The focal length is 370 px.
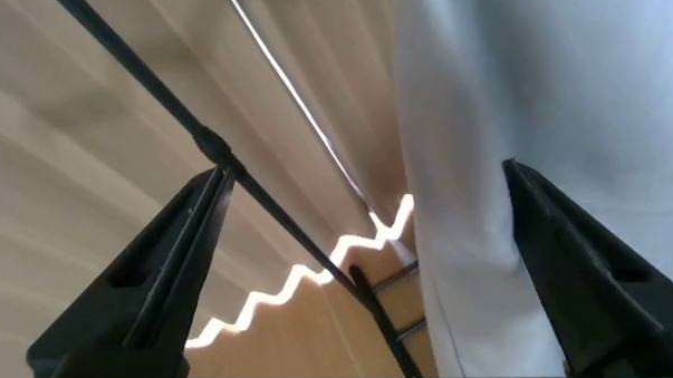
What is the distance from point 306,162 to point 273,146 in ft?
0.29

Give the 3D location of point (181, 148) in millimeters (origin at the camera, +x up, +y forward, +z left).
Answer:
(73, 652, 280)

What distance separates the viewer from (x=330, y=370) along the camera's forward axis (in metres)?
1.01

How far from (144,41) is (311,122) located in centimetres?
32.1

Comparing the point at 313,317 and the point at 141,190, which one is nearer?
the point at 141,190

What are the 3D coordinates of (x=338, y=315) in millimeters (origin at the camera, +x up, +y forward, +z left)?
(-382, 1090, -7)

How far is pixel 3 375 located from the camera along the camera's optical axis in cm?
89.4

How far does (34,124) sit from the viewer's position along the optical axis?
540 mm

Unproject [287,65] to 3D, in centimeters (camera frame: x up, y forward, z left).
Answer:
(21.8, 63.8, 8.6)

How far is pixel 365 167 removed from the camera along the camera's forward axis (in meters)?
0.89

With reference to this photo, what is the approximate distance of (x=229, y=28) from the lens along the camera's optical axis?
56.4 cm

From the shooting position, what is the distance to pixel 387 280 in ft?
3.53

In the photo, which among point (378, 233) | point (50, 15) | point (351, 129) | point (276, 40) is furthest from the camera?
point (378, 233)

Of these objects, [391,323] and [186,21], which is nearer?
[186,21]

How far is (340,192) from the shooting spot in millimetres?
909

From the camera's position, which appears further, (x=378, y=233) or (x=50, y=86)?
(x=378, y=233)

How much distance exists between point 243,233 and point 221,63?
0.42 meters

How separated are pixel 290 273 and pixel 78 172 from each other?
65.0cm

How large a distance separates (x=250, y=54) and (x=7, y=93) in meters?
0.34

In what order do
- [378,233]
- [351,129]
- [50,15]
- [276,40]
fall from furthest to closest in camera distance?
[378,233], [351,129], [276,40], [50,15]

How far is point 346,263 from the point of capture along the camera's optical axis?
3.753 feet

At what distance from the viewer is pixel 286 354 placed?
1.09 meters

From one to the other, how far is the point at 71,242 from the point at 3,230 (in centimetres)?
10.5
